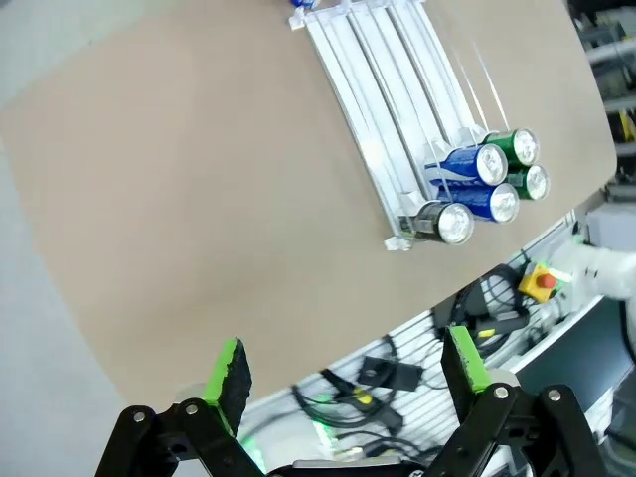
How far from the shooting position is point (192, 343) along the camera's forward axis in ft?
1.592

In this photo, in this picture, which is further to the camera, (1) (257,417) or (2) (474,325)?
(2) (474,325)

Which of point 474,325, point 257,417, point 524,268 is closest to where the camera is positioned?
point 257,417

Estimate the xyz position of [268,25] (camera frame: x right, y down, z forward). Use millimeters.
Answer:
(-71, -317, 454)

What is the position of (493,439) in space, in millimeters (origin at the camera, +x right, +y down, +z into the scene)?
(44, 50, 74)

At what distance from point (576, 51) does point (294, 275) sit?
2.736 ft

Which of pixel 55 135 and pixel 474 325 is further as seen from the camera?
pixel 474 325

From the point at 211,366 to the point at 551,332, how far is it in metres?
0.862

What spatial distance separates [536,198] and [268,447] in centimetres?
63.4

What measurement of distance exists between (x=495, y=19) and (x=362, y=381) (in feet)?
2.555

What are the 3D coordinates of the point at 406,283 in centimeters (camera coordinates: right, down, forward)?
(14.1, 6.4, 55.4)

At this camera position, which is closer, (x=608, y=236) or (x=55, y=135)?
(x=55, y=135)

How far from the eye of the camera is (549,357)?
0.775m

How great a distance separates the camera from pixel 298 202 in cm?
49.9

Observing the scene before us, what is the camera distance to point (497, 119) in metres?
0.564

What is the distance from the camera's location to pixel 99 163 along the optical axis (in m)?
0.426

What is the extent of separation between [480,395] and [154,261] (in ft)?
1.505

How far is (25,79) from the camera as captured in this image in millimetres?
375

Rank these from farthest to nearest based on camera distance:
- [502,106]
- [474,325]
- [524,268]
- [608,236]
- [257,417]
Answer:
[608,236], [524,268], [474,325], [257,417], [502,106]

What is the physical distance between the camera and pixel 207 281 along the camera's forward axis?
481mm

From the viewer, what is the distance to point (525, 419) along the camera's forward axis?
85mm

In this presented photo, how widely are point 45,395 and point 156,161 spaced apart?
1.030m

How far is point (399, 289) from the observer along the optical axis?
55.2 centimetres
